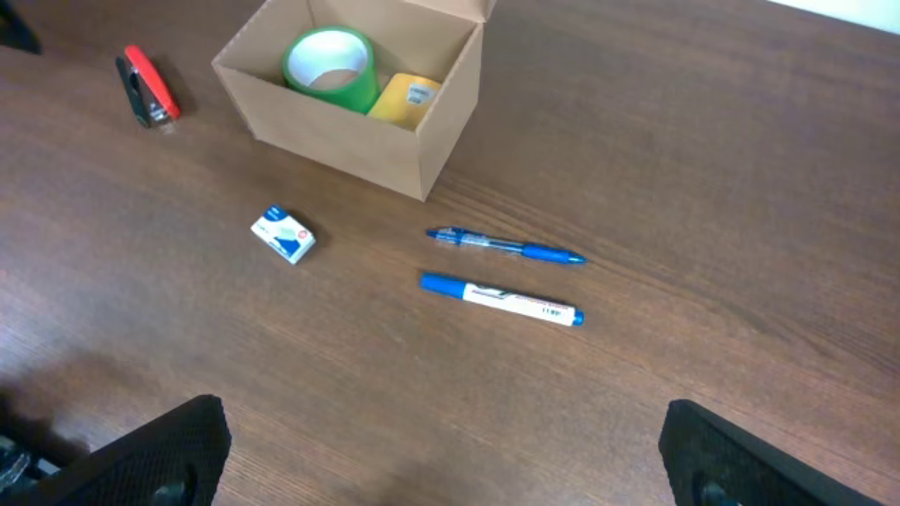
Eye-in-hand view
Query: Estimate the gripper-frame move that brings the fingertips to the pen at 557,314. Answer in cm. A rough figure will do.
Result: right by 9; down by 13; forward by 25
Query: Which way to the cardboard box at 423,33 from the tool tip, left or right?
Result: left
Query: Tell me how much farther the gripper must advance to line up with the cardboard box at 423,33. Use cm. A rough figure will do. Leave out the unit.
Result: 40
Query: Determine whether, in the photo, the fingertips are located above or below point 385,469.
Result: above
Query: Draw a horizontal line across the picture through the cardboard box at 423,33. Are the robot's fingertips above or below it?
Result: below
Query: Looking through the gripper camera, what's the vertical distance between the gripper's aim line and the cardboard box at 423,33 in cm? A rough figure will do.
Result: up by 8
